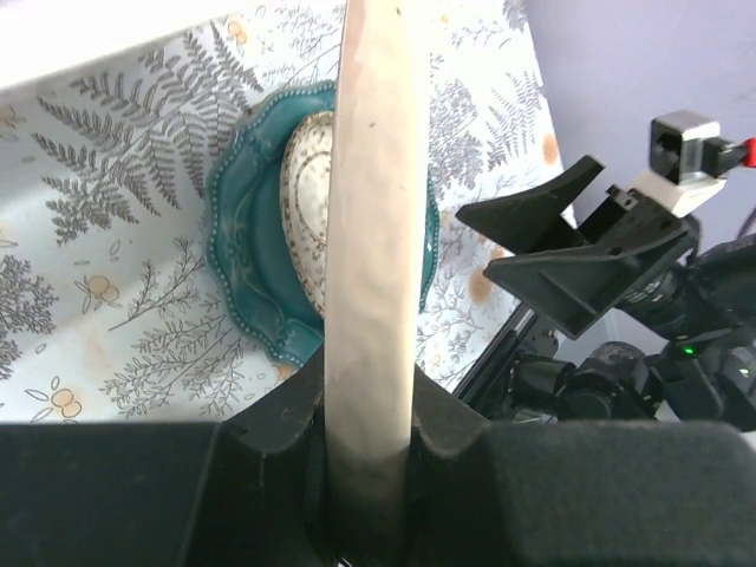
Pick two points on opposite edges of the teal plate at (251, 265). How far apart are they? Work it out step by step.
Physical size ≈ 15.3 cm
Edges: (260, 343), (273, 94)
Apparent size = sqrt((273 - 260)^2 + (343 - 94)^2) = 249 px
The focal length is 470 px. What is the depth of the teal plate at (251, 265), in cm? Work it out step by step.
Depth = focal length * physical size / apparent size = 470 * 15.3 / 249 = 28.9 cm
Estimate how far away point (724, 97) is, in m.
0.485
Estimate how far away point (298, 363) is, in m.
0.309
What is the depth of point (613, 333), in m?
0.746
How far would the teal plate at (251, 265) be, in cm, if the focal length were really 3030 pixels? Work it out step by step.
Depth = focal length * physical size / apparent size = 3030 * 15.3 / 249 = 186.2 cm
